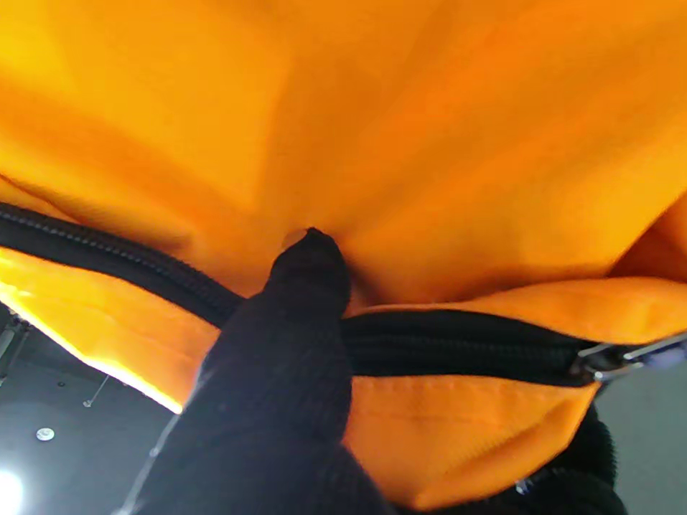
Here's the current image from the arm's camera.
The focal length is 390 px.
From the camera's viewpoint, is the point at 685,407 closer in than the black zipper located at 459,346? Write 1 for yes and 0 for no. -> 0
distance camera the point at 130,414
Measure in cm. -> Around 303.4 centimetres.
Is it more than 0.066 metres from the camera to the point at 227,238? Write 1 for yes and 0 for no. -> 1
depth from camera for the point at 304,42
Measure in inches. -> Around 3.8 inches.
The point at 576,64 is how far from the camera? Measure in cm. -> Around 8.0 centimetres.
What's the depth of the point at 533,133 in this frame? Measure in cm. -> Around 8.5 centimetres.
